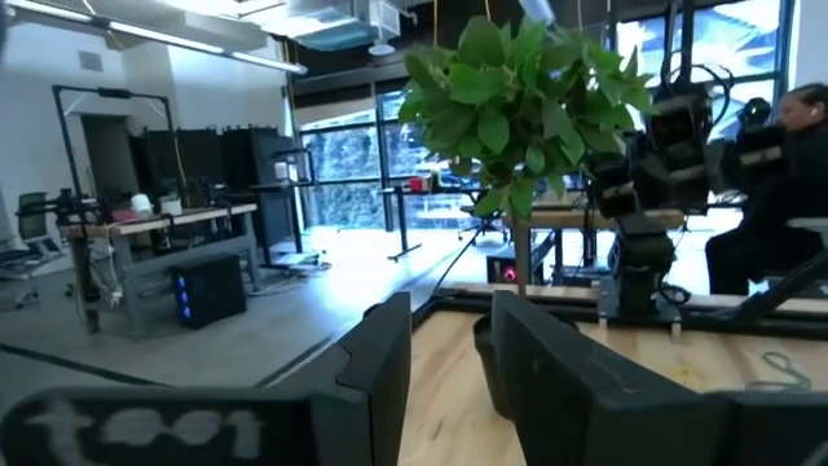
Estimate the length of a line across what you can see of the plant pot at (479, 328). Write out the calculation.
True span ≈ 11.4 cm
Edge pixels: (480, 318), (499, 415)
Apparent span = √((499 - 480)² + (415 - 318)²) = 99 px
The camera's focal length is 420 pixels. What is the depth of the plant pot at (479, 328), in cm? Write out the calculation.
Depth = focal length × true span / apparent span = 420 × 11.4 / 99 = 48.4 cm
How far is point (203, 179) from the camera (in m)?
3.907
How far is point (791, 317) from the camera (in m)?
0.648
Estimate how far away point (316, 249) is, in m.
5.231
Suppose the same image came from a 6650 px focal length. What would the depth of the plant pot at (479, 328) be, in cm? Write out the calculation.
Depth = focal length × true span / apparent span = 6650 × 11.4 / 99 = 765.8 cm
